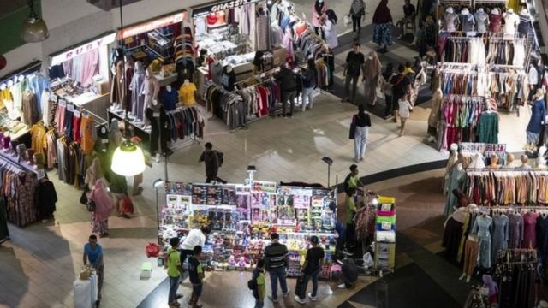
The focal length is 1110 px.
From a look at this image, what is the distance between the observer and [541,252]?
20.7m

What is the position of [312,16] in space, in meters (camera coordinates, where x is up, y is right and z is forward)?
(3.85, 1.09, 31.17)

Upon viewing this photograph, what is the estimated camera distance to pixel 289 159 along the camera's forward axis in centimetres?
2497

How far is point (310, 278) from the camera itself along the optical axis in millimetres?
20062

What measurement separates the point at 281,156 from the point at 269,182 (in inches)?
167

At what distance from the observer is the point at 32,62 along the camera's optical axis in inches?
916

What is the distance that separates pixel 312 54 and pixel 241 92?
2.88 metres

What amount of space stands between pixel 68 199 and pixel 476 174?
840 centimetres

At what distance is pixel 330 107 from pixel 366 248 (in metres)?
6.70

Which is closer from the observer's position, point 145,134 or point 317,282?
point 317,282

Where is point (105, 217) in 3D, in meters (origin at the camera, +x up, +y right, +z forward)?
(-1.24, -3.28, 21.70)

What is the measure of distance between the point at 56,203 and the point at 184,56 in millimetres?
5689

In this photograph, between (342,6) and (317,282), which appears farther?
(342,6)

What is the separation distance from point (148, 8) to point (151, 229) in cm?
613

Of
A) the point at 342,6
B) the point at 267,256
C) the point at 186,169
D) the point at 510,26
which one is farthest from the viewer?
the point at 342,6

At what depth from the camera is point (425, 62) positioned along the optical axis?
27438 mm

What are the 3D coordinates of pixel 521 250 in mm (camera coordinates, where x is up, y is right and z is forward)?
(-1699, 4357, 19641)

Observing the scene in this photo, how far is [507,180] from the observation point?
2180 cm

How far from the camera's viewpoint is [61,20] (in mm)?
23812

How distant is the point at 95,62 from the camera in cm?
2589

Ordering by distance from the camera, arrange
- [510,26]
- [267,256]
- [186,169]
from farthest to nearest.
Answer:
[510,26]
[186,169]
[267,256]

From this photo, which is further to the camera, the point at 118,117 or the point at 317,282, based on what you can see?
the point at 118,117

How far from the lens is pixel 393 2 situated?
34.4 m
